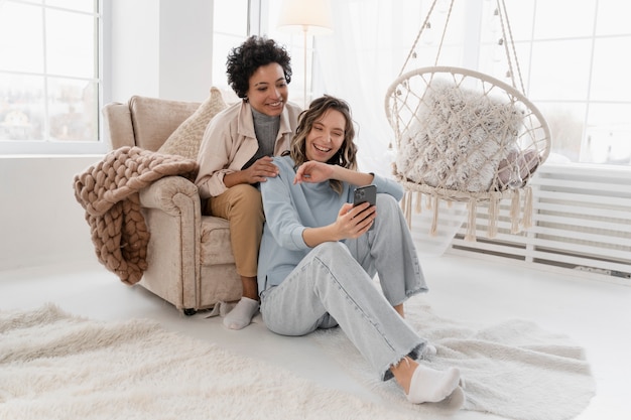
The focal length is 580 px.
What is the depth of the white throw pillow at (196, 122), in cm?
245.9
